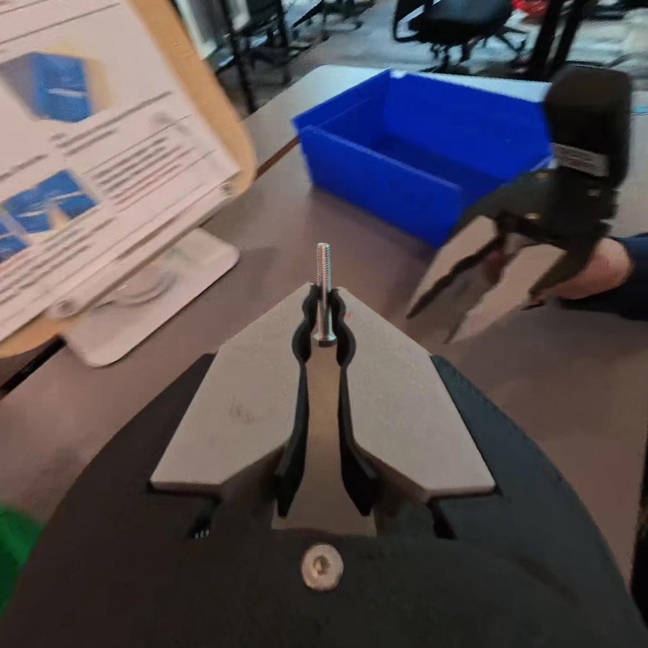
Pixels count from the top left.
the stand at pixel <42, 129> depth	29.5 centimeters
the spot at <157, 36> depth	34.7 centimeters
the silver bolt at pixel <323, 265> depth	14.5 centimeters
the blue bin at pixel <383, 174> depth	43.3 centimeters
the spot at <285, 190> depth	58.1 centimeters
the spot at <410, 361> depth	9.3 centimeters
distance camera to the spot at <572, 308>	37.8 centimeters
